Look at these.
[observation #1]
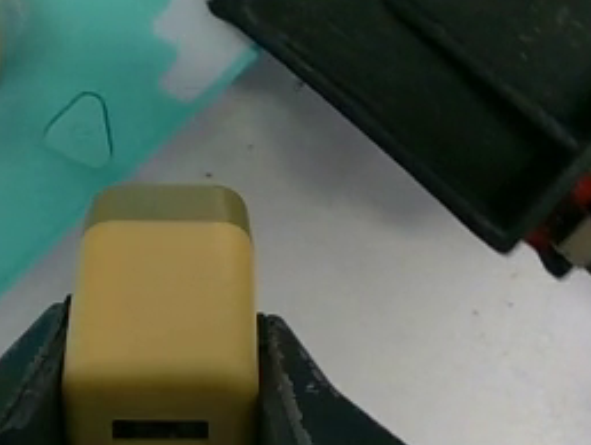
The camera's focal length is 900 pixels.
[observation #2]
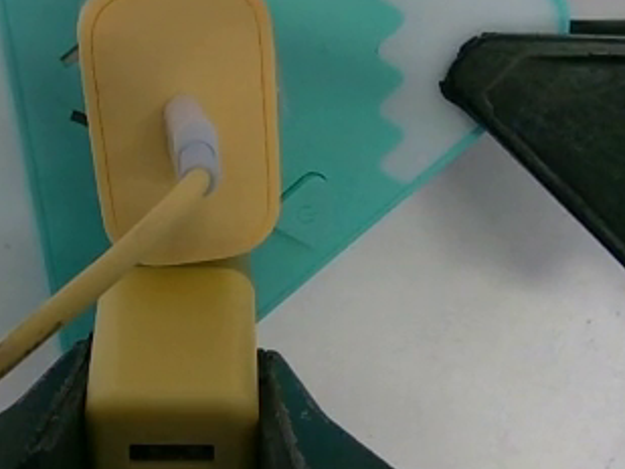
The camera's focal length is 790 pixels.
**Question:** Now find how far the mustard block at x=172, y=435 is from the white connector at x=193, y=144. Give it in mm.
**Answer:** 43 mm

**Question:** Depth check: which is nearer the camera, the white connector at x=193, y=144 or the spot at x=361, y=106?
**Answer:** The white connector at x=193, y=144

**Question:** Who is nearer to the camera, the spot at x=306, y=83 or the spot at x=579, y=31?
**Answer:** The spot at x=306, y=83

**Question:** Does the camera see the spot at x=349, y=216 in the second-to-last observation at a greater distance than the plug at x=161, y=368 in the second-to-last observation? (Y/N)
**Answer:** Y

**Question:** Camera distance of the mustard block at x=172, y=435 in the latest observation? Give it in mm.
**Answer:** 115 mm

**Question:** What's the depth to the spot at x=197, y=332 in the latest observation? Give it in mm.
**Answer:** 123 mm

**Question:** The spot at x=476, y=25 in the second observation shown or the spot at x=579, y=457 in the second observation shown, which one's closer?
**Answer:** The spot at x=476, y=25 in the second observation shown

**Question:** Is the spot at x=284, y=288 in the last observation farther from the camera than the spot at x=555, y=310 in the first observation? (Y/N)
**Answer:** N

